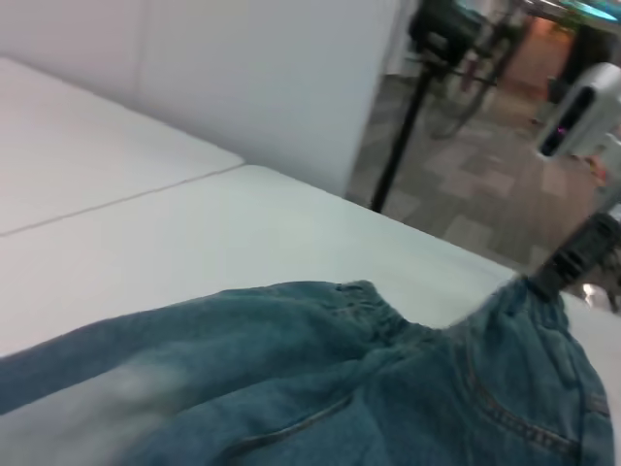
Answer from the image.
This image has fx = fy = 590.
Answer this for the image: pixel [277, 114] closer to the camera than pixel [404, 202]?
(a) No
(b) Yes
b

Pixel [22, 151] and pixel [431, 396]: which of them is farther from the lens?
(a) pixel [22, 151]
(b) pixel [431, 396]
a

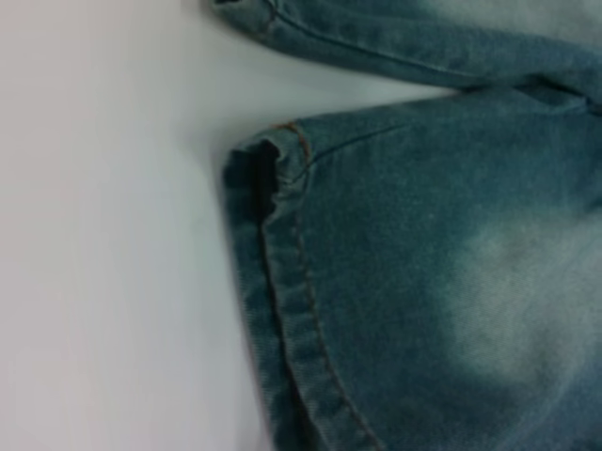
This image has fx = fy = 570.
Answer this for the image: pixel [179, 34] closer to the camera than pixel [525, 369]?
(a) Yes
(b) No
a

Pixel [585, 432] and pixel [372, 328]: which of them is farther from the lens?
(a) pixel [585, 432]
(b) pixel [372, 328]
a

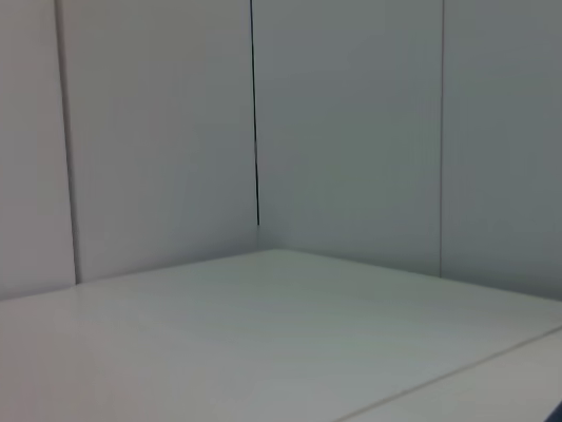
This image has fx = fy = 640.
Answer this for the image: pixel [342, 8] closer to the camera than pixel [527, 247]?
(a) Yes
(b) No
b

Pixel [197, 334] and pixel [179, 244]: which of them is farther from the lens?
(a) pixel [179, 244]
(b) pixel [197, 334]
a

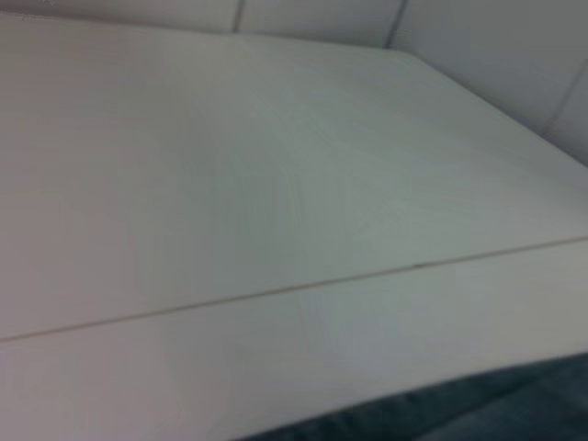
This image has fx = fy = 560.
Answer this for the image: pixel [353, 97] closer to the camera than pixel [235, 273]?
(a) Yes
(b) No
b

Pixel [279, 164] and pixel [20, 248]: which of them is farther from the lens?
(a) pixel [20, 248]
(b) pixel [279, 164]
b

